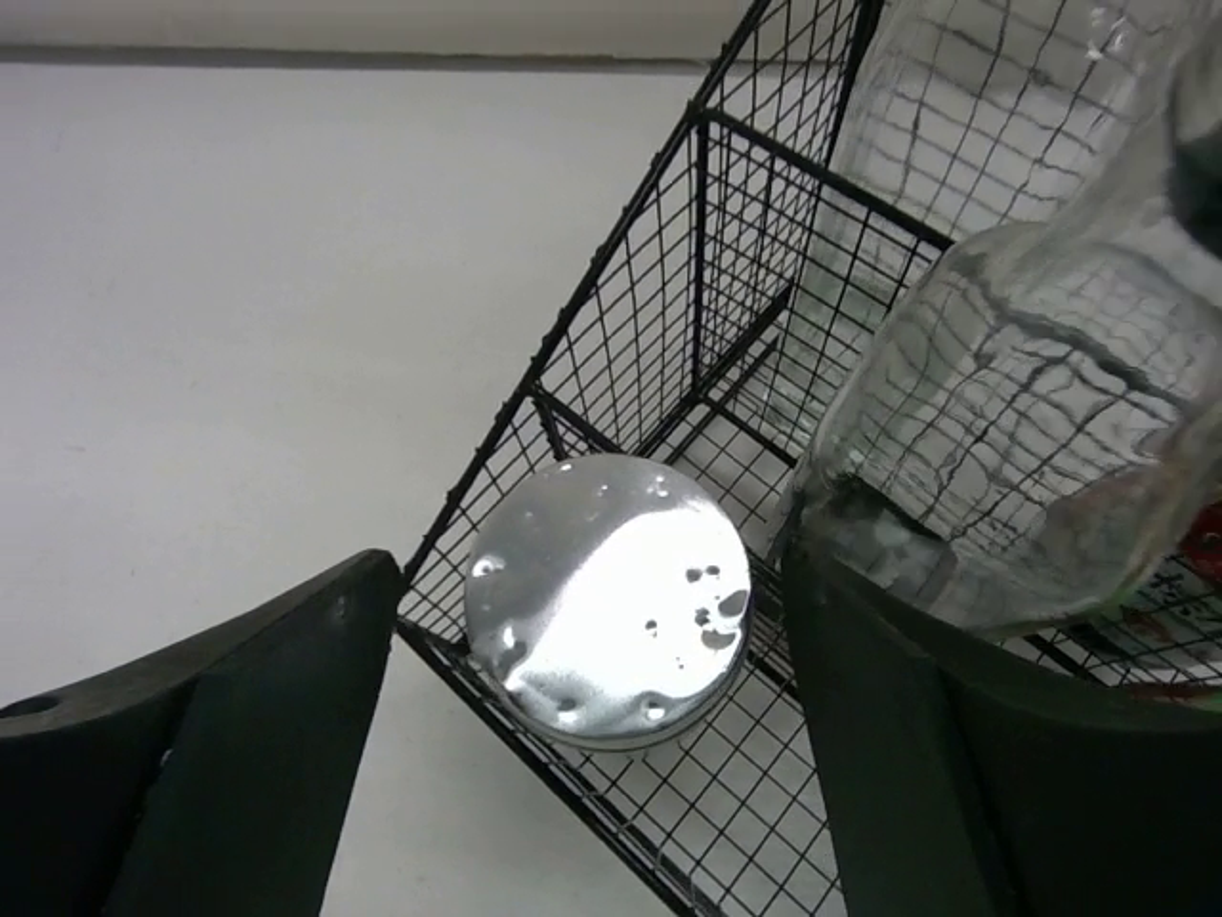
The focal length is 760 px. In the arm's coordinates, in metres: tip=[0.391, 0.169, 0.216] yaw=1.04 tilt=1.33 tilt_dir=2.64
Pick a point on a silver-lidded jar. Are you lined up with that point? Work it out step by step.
Silver-lidded jar: pixel (608, 577)
Going straight down, the gripper lands at: (588, 561)
Gap right in the picture ≈ 0.004 m
Gap up in the picture ≈ -0.005 m
Picture right, in the arm's axes = (cos(yaw), sin(yaw)) = (cos(1.04), sin(1.04)) = (0.506, 0.862)
Picture up, in the arm's axes = (-sin(yaw), cos(yaw)) = (-0.862, 0.506)
Move = gap right × picture right + gap up × picture up = 0.004 × (0.506, 0.862) + (-0.005) × (-0.862, 0.506) = (0.006, 0.001) m
Target = tip + move = (0.391, 0.169) + (0.006, 0.001) = (0.397, 0.170) m
Length of the move = √(0.006² + 0.001²) = 0.006 m
Lined up (within 0.02 m)? 0.006 < 0.02, so yes
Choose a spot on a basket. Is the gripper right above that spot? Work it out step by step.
Basket: pixel (707, 803)
Going straight down, the gripper lands at: (588, 561)
Gap right in the picture ≈ 0.022 m
Gap up in the picture ≈ -0.037 m
Picture right, in the arm's axes = (cos(yaw), sin(yaw)) = (cos(1.04), sin(1.04)) = (0.506, 0.862)
Picture up, in the arm's axes = (-sin(yaw), cos(yaw)) = (-0.862, 0.506)
Move = gap right × picture right + gap up × picture up = 0.022 × (0.506, 0.862) + (-0.037) × (-0.862, 0.506) = (0.043, 0.000) m
Target = tip + move = (0.391, 0.169) + (0.043, 0.000) = (0.434, 0.169) m
Length of the move = √(0.043² + 0.000²) = 0.043 m
Lined up (within 0.02 m)? 0.043 ≥ 0.02, so no
